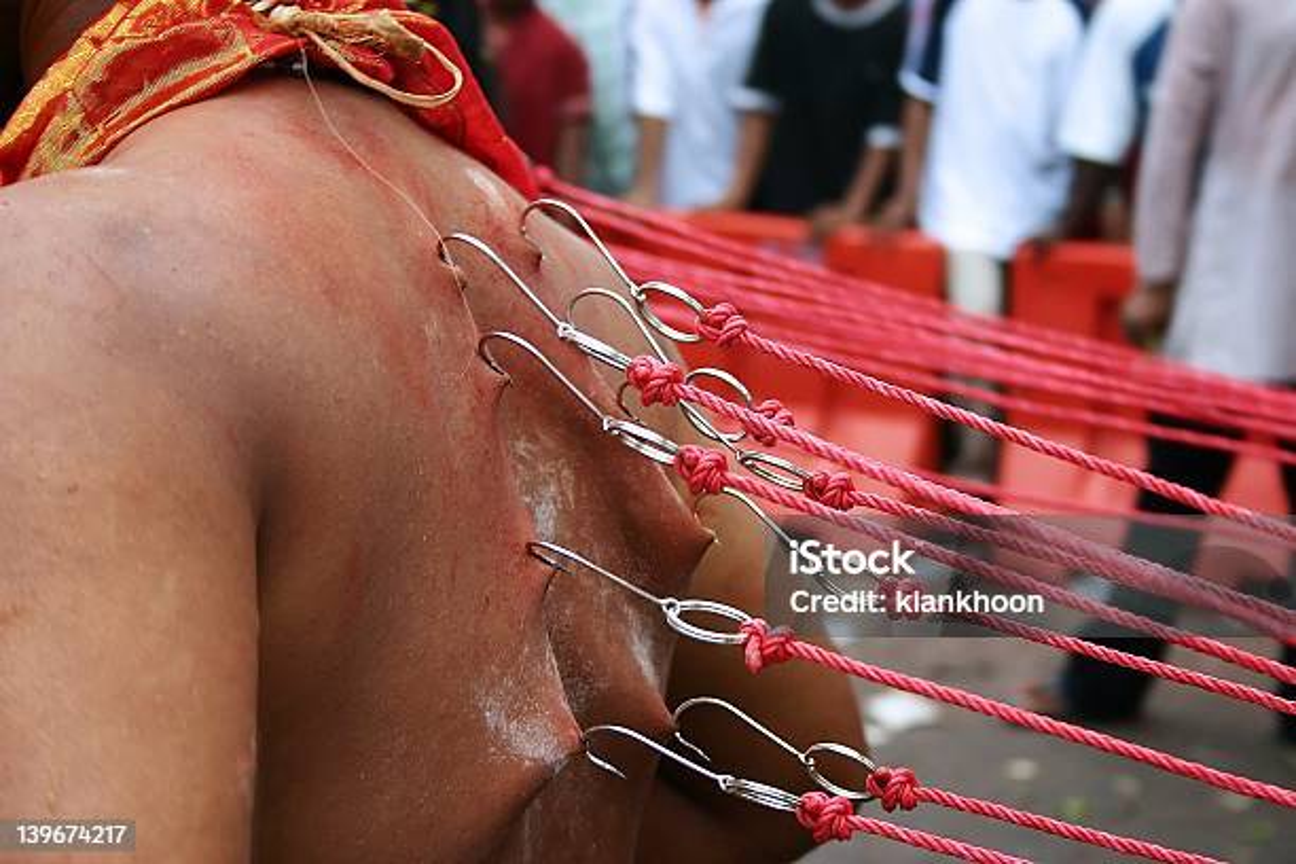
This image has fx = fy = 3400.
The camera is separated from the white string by 5.9 ft.
